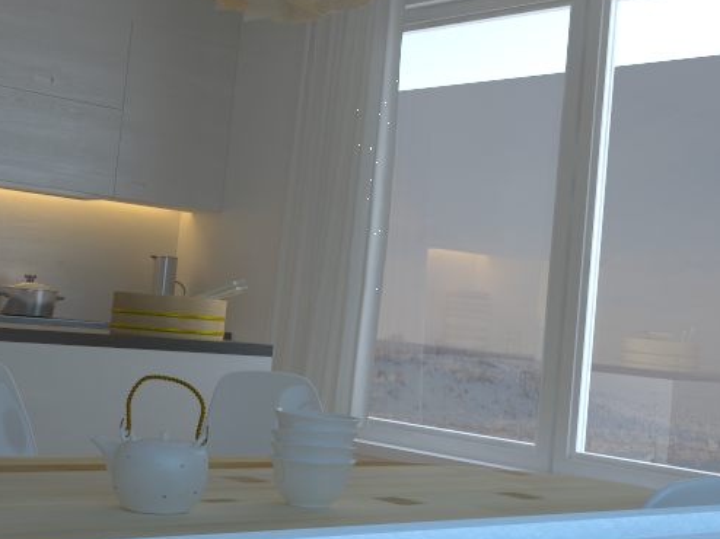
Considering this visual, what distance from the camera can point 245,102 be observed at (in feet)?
21.6

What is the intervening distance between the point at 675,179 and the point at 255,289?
8.10ft

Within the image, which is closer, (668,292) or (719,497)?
(719,497)

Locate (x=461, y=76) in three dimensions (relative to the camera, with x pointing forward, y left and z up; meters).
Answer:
(5.50, -0.43, 0.83)

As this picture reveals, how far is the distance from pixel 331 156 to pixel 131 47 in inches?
47.8

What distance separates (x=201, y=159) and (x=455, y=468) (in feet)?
12.5

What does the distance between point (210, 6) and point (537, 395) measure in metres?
2.82

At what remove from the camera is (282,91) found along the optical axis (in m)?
6.36

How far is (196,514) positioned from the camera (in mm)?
2074

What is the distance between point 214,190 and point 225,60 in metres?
0.66

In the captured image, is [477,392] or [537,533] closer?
[537,533]

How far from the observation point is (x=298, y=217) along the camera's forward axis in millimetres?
6048

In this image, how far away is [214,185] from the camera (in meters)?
6.64

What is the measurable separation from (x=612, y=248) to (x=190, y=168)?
2558 millimetres

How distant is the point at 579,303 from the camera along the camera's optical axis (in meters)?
4.83

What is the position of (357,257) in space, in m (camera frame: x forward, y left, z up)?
(5.66, 0.01, 0.05)

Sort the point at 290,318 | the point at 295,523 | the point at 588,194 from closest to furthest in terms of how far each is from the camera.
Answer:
the point at 295,523 → the point at 588,194 → the point at 290,318

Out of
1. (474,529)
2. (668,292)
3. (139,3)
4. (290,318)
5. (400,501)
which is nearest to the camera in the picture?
(474,529)

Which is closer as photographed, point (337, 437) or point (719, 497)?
point (719, 497)

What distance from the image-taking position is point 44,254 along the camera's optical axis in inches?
256

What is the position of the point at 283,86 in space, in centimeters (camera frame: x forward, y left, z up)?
(635, 37, 89)

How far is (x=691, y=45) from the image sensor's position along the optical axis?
4557 mm

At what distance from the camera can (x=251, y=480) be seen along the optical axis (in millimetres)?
2559
